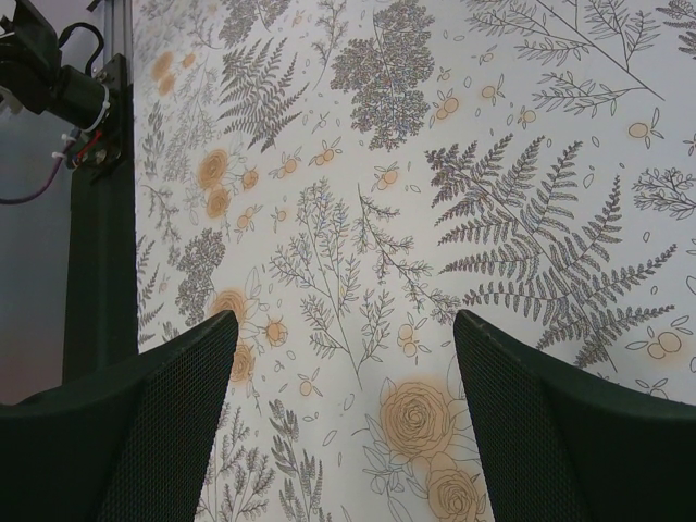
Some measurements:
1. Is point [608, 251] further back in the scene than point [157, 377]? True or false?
True.
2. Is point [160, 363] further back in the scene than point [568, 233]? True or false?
False.
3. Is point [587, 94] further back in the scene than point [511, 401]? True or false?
True.
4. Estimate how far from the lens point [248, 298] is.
325 mm.
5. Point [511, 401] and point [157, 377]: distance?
79 mm.
